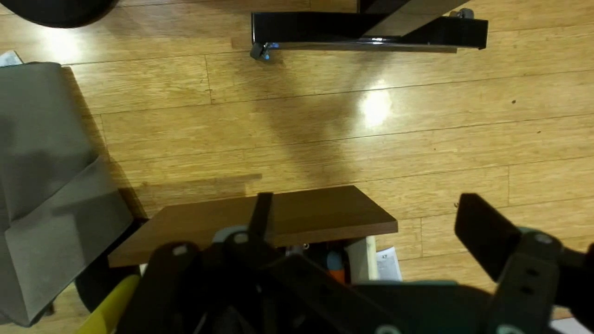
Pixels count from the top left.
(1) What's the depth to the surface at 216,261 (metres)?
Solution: 0.116 metres.
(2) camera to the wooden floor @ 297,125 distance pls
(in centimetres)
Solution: 100.6 centimetres, roughly.
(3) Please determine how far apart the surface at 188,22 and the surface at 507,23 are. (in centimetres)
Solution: About 92.6 centimetres apart.
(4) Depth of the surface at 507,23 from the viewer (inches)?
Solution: I'd say 39.9 inches.
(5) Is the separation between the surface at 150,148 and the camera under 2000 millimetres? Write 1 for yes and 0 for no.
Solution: 1
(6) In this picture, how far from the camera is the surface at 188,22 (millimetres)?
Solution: Maybe 929 millimetres.
